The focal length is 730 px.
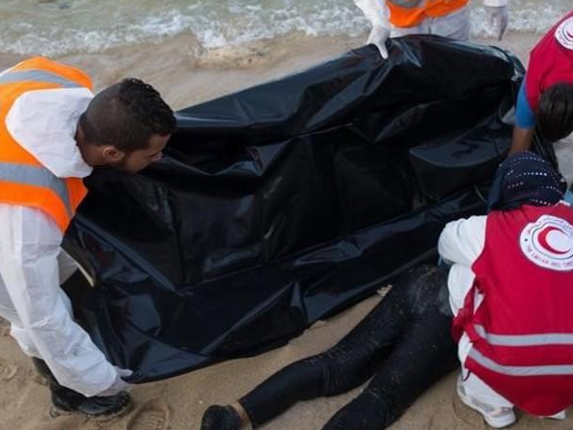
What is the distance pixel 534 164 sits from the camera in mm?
2320

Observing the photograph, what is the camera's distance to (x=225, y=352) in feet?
8.99

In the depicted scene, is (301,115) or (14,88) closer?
(14,88)

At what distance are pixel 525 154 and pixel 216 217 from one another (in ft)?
3.79

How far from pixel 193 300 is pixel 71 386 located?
0.51m

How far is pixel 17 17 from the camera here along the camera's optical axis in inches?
248

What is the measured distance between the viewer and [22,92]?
7.46ft

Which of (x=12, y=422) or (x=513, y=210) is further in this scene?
(x=12, y=422)

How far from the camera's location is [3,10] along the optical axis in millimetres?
6420

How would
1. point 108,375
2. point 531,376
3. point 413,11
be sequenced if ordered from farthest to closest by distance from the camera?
point 413,11 > point 108,375 > point 531,376

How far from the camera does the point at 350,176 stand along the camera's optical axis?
2929 millimetres

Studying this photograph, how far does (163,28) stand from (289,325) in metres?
3.67

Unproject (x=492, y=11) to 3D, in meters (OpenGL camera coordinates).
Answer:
(1.02, 1.01, -3.50)

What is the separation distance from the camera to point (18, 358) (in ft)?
9.95

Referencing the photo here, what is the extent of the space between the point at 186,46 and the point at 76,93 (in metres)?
3.30

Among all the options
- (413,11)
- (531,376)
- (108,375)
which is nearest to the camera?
(531,376)

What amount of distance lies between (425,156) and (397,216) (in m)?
0.28

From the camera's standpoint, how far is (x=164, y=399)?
2.72m

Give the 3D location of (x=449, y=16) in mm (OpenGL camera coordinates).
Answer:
(798, 975, -3476)

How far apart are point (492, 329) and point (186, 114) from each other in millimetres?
1357

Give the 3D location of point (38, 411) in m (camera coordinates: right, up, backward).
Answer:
(-0.88, -0.70, -2.81)

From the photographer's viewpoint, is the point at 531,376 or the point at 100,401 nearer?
the point at 531,376

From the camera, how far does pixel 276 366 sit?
2743 millimetres
